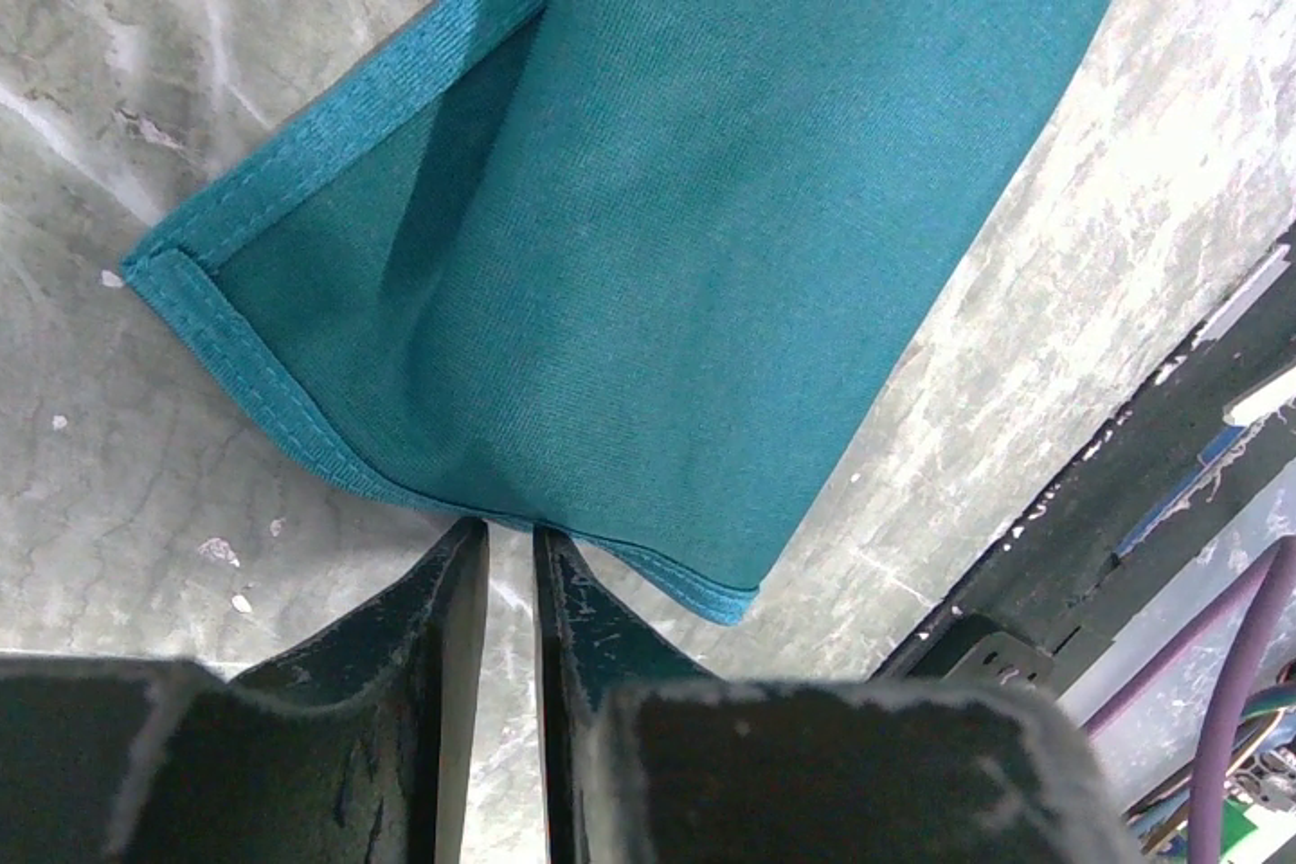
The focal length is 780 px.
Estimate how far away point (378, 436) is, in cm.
11.7
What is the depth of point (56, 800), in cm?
3.0
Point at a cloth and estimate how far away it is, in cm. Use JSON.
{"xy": [558, 278], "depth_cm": 10.3}
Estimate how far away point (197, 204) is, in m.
0.101
